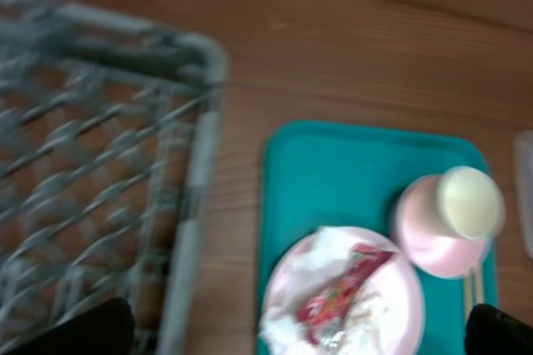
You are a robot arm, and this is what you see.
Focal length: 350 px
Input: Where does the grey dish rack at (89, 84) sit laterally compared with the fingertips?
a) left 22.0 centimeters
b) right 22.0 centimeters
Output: a)
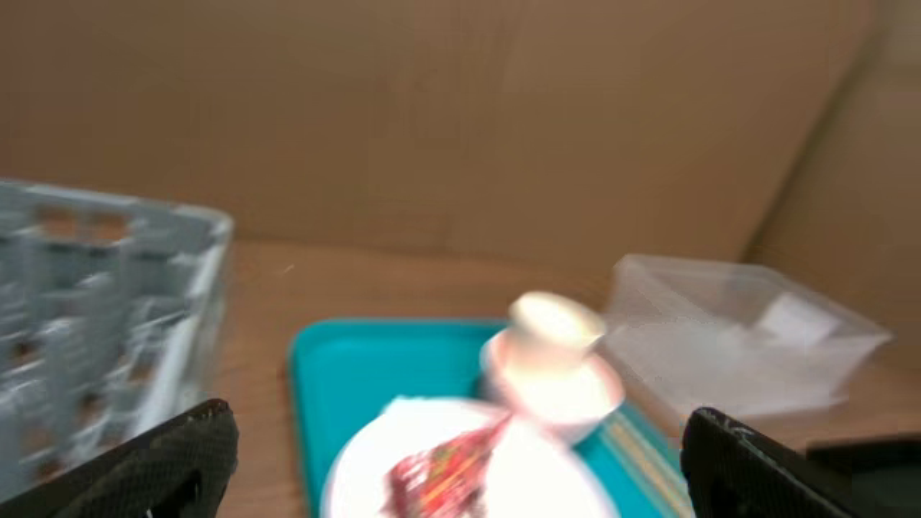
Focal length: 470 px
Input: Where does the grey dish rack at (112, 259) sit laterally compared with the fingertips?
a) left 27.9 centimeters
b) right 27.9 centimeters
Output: a)
